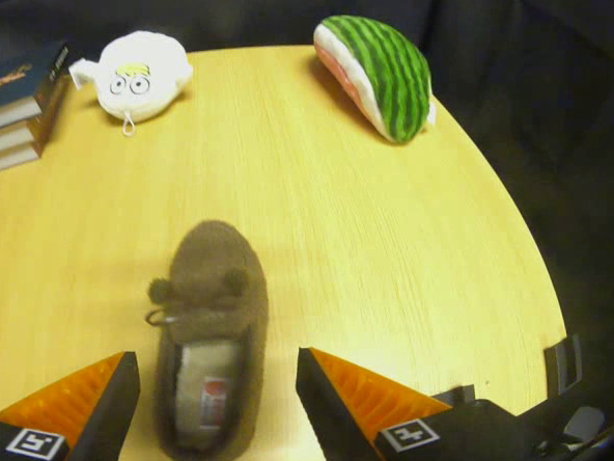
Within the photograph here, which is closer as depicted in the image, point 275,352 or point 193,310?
point 193,310

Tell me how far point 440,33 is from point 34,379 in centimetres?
114.4

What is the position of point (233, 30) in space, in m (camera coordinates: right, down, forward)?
(-0.141, -0.548, 0.671)

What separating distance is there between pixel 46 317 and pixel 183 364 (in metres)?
0.185

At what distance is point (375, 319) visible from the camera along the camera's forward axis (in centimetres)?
31.0

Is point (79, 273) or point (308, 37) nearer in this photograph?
point (79, 273)

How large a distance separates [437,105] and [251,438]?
0.600m

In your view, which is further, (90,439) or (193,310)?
(193,310)

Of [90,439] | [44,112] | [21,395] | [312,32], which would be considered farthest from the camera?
[312,32]

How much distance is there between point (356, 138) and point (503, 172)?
54.6 cm

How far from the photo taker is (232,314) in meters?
0.234

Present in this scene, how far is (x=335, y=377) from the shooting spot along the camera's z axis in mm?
123

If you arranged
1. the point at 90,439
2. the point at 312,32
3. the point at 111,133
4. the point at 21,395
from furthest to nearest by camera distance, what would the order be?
the point at 312,32 > the point at 111,133 > the point at 21,395 > the point at 90,439

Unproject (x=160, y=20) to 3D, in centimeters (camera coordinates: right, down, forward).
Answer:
(-29.8, -55.8, 58.4)

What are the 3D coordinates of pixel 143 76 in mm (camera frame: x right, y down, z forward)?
(-223, -260, 405)

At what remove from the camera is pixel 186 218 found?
36.0cm

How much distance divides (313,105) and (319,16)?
0.425m

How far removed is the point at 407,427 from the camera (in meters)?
0.079

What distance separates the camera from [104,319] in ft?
0.922

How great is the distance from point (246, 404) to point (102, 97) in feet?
1.628

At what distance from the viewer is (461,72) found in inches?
29.72

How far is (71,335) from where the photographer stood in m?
0.264

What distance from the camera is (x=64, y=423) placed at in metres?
0.068
